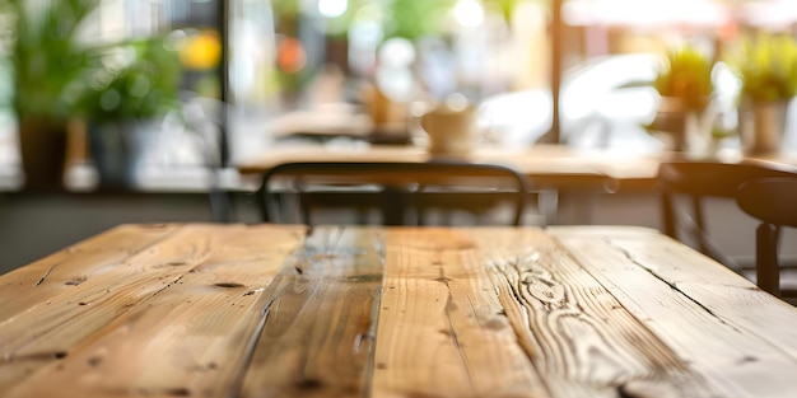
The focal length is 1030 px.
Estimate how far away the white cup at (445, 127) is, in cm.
290.8
